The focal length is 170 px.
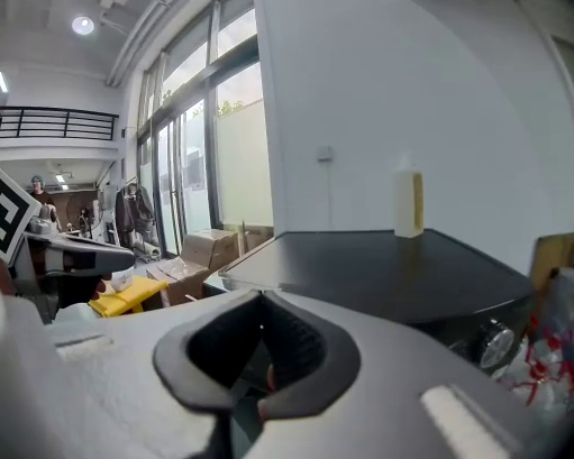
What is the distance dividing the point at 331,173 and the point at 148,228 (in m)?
2.928

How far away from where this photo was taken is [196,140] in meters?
1.798

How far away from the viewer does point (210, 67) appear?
4.469 feet

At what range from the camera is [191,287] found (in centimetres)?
112.1

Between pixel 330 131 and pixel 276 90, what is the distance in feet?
1.665

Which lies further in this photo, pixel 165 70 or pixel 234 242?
pixel 165 70

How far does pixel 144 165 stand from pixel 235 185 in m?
2.693

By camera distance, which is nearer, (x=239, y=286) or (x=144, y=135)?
(x=239, y=286)

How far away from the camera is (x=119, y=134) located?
2.550 m

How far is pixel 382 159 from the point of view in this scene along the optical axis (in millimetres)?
803

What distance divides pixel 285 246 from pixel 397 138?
801 millimetres

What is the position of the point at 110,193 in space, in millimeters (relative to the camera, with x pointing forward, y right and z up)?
(2978, -4540, 809)

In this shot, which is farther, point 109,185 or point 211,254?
point 109,185

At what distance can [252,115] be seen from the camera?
1401 mm

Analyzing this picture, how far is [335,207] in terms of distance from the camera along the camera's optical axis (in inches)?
38.06

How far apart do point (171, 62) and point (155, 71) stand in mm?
694

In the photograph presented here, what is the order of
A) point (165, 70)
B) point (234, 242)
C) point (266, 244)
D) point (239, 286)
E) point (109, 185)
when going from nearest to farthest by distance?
point (239, 286), point (266, 244), point (234, 242), point (165, 70), point (109, 185)

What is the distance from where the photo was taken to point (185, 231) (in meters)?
2.206

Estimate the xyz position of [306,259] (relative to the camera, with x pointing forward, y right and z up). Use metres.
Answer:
(0.421, 0.047, -0.074)

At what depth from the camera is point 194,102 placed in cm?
168.0

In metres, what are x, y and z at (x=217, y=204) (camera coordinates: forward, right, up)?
(1.799, -0.783, 0.271)

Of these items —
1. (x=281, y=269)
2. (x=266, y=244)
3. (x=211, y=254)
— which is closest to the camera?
(x=281, y=269)

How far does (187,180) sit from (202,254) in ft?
4.267
